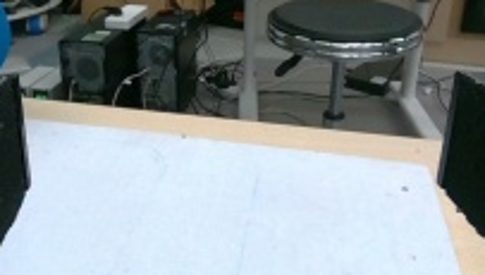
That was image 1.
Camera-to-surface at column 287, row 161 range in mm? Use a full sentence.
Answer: The camera sees the surface at column 287, row 161 at a depth of 428 mm.
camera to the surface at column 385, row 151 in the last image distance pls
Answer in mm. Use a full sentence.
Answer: The surface at column 385, row 151 in the last image lies at roughly 451 mm from the camera.
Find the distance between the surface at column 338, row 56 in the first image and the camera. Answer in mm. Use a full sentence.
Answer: The distance from the camera to the surface at column 338, row 56 in the first image is 1025 mm.
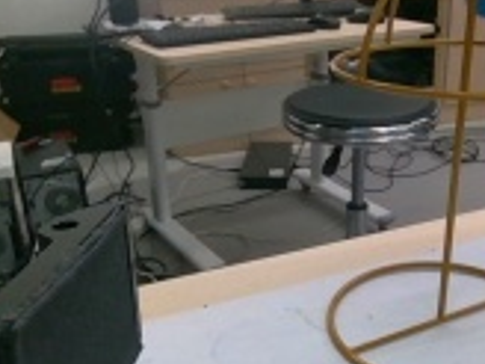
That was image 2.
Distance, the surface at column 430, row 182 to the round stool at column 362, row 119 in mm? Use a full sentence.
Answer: The straight-line distance between the surface at column 430, row 182 and the round stool at column 362, row 119 is 1338 mm.
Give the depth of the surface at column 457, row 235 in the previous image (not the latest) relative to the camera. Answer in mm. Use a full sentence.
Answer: Along the camera's viewing axis, the surface at column 457, row 235 in the previous image (not the latest) is 357 mm out.
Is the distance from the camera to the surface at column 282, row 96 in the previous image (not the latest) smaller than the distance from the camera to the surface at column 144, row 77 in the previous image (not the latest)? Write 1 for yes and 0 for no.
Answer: 0
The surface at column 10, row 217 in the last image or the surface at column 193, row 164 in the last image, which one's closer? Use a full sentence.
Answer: Of the surface at column 193, row 164 in the last image and the surface at column 10, row 217 in the last image, the camera is closer to the surface at column 10, row 217 in the last image.
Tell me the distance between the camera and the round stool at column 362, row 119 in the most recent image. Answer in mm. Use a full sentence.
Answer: The round stool at column 362, row 119 in the most recent image sits 1207 mm from the camera.
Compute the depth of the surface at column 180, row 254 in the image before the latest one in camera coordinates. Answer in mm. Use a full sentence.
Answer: Relative to the camera, the surface at column 180, row 254 in the image before the latest one sits at a depth of 325 mm.
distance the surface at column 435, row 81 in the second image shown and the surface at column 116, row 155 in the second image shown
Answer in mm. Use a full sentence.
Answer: A straight line from the surface at column 435, row 81 in the second image shown to the surface at column 116, row 155 in the second image shown would be 1517 mm long.
